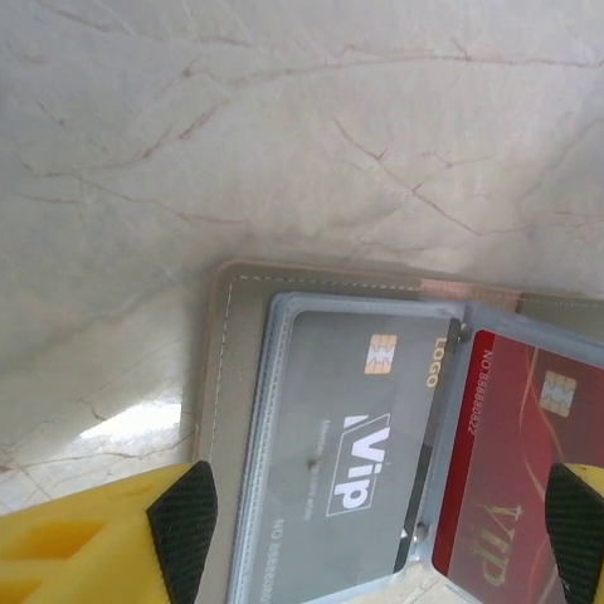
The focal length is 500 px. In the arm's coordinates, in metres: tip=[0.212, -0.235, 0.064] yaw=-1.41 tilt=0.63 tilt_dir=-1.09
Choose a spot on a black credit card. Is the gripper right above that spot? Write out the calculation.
Black credit card: at (356, 383)
Spot straight below the gripper: (284, 405)
Error right in the picture ≈ 0.021 m
Error up in the picture ≈ 0.002 m
Picture right, in the arm's axes = (cos(yaw), sin(yaw)) = (cos(-1.41), sin(-1.41)) = (0.160, -0.987)
Picture up, in the arm's axes = (-sin(yaw), cos(yaw)) = (0.987, 0.160)
Move = error right · picture right + error up · picture up = 0.021 · (0.160, -0.987) + 0.002 · (0.987, 0.160) = (0.005, -0.020) m
Target = tip + move = (0.212, -0.235) + (0.005, -0.020) = (0.217, -0.255) m
Length of the move = √(0.005² + (-0.020)²) = 0.021 m
Lined up (within 0.02 m)? 0.021 ≥ 0.02, so no
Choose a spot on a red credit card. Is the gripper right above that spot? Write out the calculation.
Red credit card: at (541, 408)
Spot straight below the gripper: (284, 405)
Error right in the picture ≈ 0.058 m
Error up in the picture ≈ -0.003 m
Picture right, in the arm's axes = (cos(yaw), sin(yaw)) = (cos(-1.41), sin(-1.41)) = (0.160, -0.987)
Picture up, in the arm's axes = (-sin(yaw), cos(yaw)) = (0.987, 0.160)
Move = error right · picture right + error up · picture up = 0.058 · (0.160, -0.987) + (-0.003) · (0.987, 0.160) = (0.006, -0.058) m
Target = tip + move = (0.212, -0.235) + (0.006, -0.058) = (0.218, -0.293) m
Length of the move = √(0.006² + (-0.058)²) = 0.058 m
Lined up (within 0.02 m)? 0.058 ≥ 0.02, so no
